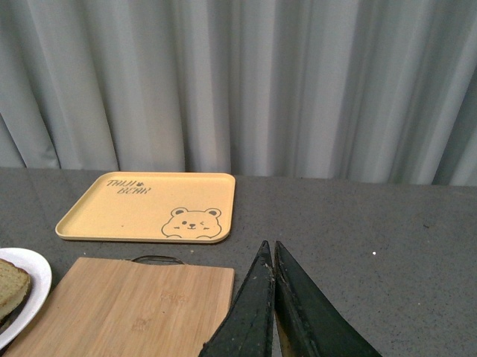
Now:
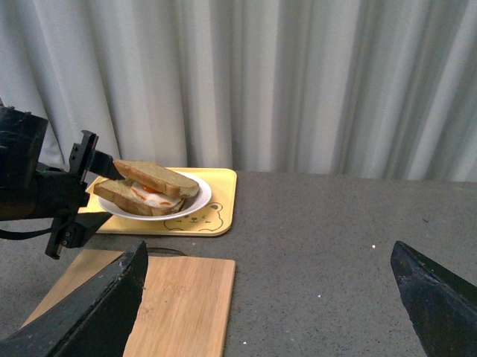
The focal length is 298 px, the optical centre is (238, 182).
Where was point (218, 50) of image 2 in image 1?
[216, 54]
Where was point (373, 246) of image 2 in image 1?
[374, 253]
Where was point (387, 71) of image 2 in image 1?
[387, 75]
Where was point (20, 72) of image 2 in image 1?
[16, 77]
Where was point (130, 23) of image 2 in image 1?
[127, 27]
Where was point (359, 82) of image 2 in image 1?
[358, 86]
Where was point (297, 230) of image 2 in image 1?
[297, 236]
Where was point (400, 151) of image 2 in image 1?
[400, 155]
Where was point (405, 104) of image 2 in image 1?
[405, 108]
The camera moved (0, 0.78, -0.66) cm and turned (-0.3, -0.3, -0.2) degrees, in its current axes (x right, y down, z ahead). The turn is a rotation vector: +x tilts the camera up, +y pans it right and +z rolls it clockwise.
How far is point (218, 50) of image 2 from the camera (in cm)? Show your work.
In image 1: (216, 54)
Lens distortion: small
Corrected for the turn = (216, 54) rotated by (0.3, 0.3, 0.2) degrees = (218, 52)
Disparity in y = 52 - 50 = 2 px, too small to triangulate
Estimated depth: about 59.1 cm
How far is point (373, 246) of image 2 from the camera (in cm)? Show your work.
In image 1: (374, 253)
Lens distortion: small
Corrected for the turn = (374, 253) rotated by (0.3, 0.3, 0.2) degrees = (375, 252)
Disparity in y = 252 - 246 = 6 px, too small to triangulate
Estimated depth: about 48.8 cm
